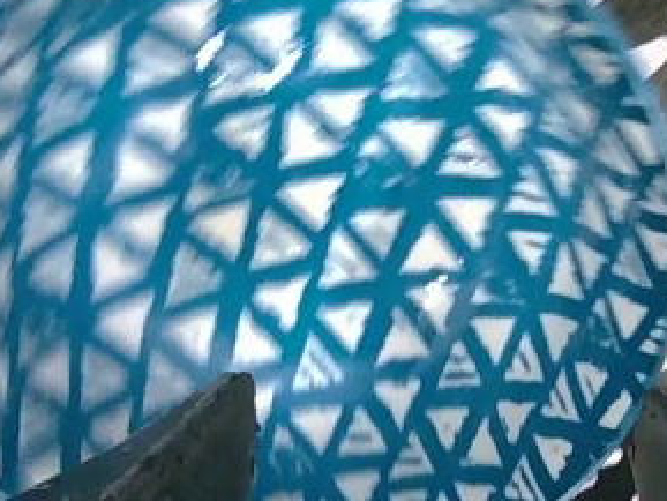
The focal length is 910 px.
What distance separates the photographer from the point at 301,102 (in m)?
0.174

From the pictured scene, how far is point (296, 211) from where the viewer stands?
0.182m

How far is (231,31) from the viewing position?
0.167 m

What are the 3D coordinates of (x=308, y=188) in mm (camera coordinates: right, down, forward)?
(-5, -12, 181)

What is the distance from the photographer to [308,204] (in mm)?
182

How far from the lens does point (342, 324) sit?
185mm

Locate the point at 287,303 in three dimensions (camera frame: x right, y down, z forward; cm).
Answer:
(-0.9, 1.1, 18.5)

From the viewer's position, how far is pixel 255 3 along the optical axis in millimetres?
164

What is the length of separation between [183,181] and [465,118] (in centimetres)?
5.5

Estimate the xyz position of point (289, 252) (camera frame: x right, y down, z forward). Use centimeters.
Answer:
(-0.8, 0.1, 18.4)

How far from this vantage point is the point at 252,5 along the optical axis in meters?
0.164

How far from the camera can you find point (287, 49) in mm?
169

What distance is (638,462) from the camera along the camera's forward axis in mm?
140
